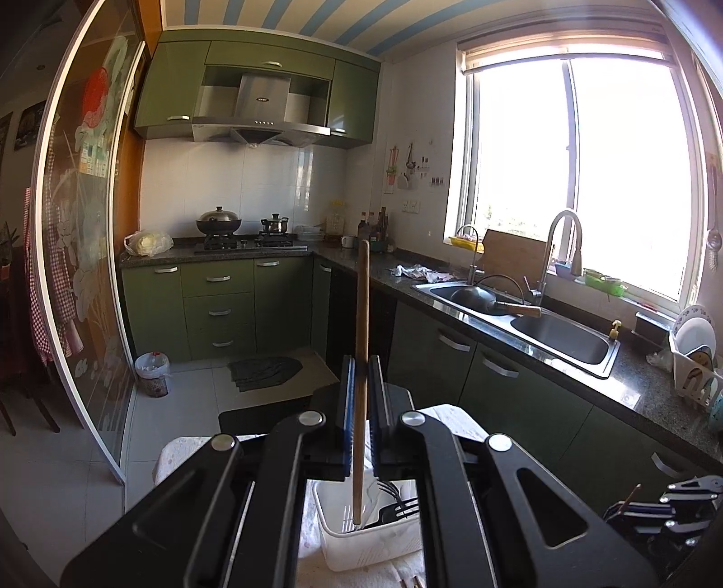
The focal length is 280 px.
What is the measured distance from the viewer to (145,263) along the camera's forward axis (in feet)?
4.118

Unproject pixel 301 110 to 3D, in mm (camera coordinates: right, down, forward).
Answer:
(-478, -1532, 1892)

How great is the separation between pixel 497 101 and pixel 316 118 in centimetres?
130.3

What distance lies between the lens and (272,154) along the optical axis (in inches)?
76.52

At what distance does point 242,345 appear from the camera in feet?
5.785

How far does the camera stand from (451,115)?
53.71 inches

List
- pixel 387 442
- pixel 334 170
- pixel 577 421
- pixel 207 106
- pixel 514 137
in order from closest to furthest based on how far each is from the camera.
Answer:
1. pixel 387 442
2. pixel 577 421
3. pixel 514 137
4. pixel 207 106
5. pixel 334 170

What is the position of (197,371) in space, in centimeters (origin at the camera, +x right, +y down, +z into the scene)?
(-110.0, 51.0, 161.5)

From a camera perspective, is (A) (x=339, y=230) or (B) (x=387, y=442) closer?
(B) (x=387, y=442)

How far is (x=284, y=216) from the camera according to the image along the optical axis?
2164mm

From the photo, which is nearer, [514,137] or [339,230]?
[514,137]

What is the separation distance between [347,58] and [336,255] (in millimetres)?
1582

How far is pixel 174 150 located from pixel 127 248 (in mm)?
856

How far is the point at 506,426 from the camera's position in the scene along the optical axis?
2.196 ft

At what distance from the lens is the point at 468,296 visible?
3.388 feet

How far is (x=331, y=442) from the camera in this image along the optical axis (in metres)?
0.073

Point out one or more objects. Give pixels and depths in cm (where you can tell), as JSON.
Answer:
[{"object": "bin", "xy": [151, 372], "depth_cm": 124.5}, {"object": "wooden chopstick", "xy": [361, 343]}, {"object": "white utensil caddy", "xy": [361, 543]}]

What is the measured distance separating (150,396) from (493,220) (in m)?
2.271
